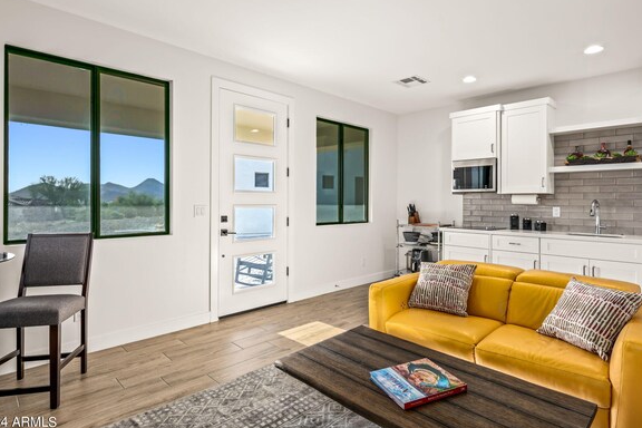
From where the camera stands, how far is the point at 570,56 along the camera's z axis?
371 cm

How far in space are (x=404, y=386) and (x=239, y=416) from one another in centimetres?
112

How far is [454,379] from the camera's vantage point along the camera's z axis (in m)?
1.63

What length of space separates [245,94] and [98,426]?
10.6 feet

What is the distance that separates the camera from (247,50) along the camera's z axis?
3.74 m

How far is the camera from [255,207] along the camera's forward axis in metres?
4.32

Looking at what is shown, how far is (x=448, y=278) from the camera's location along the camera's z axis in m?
2.81

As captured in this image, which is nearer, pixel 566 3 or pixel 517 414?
pixel 517 414

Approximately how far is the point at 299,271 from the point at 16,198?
9.52 ft

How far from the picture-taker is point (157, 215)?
3.61 metres

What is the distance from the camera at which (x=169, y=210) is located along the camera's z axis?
11.9 ft

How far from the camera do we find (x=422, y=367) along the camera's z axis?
68.9 inches

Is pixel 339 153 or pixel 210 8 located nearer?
pixel 210 8

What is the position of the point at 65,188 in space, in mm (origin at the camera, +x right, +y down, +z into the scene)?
(-2044, -203, 3098)

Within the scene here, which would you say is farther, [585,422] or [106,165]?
[106,165]

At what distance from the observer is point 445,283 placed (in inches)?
110

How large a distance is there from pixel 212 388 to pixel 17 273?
66.1 inches

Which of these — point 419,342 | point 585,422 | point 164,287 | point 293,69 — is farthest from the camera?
point 293,69

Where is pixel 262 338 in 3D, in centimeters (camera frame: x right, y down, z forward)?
(-53, 112, 347)

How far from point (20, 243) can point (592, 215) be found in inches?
218

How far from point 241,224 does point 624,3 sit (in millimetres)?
3858

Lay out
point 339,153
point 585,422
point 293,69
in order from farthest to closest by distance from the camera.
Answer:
point 339,153
point 293,69
point 585,422

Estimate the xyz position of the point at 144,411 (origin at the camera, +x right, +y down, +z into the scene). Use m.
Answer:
(-1.04, 1.16, 2.29)
